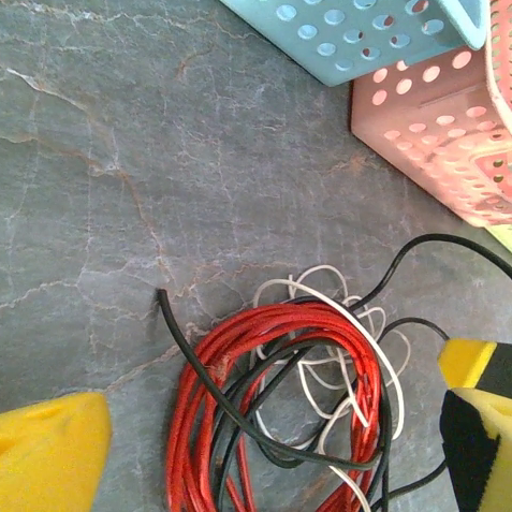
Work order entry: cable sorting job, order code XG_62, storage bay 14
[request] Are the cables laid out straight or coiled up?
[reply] Loosely coiled
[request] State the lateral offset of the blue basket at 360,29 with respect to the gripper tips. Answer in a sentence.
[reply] To line the gripper up with the blue basket at 360,29, it needs to move 38 millimetres right.
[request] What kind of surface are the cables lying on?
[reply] They are lying on a grey, stone-like surface with pale and brownish veins.
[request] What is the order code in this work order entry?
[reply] XG_62
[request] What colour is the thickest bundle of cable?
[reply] Red
